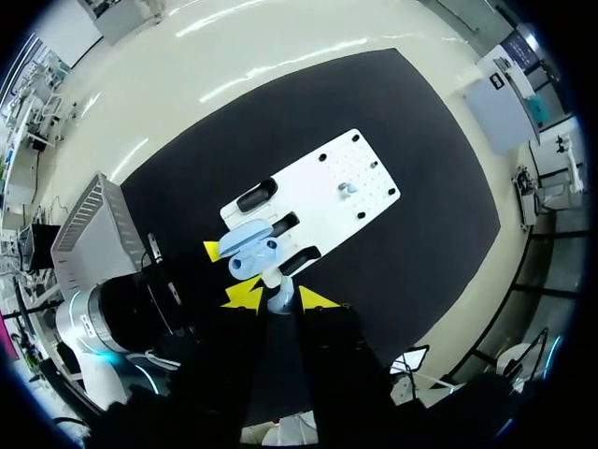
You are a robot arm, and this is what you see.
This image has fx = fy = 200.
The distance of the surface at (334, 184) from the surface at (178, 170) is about 28.5 centimetres.
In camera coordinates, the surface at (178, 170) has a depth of 32.4 centimetres.
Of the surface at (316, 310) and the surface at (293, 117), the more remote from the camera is the surface at (293, 117).
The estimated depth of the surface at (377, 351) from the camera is 30.6 centimetres.
